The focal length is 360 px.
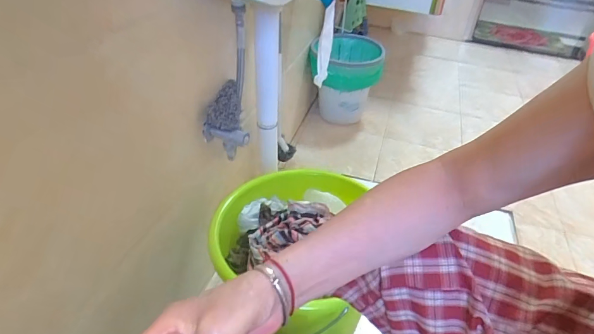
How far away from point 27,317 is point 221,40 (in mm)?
478

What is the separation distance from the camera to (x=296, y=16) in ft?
3.465

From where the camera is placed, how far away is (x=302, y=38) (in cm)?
121.9

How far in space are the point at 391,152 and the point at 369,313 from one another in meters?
0.904

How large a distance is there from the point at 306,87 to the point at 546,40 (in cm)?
189.0

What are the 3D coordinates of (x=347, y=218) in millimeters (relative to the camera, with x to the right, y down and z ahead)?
(48, 48, 331)

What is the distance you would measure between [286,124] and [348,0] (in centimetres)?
49.2

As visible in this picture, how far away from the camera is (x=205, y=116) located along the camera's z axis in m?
0.717

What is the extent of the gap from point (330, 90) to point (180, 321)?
1.097 m

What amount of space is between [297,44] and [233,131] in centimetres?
65.6

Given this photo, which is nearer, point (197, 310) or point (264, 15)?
point (197, 310)

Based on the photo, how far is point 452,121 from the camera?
140.3 centimetres

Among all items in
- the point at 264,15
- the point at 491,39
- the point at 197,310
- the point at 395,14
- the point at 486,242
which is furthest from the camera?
the point at 491,39

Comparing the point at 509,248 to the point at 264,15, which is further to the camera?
the point at 264,15

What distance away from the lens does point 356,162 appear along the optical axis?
128.0 cm

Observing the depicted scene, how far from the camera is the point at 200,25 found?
631mm

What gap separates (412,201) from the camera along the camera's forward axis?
0.335 metres

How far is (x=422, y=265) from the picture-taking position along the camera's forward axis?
14.98 inches

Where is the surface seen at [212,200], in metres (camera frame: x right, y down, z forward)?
(-0.178, 0.075, 0.810)

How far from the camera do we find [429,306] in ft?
1.232

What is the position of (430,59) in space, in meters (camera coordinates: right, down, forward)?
(0.736, -0.585, 1.964)

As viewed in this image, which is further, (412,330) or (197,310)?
(412,330)

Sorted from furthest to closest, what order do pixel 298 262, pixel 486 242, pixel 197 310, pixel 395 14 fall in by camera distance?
pixel 395 14, pixel 486 242, pixel 298 262, pixel 197 310
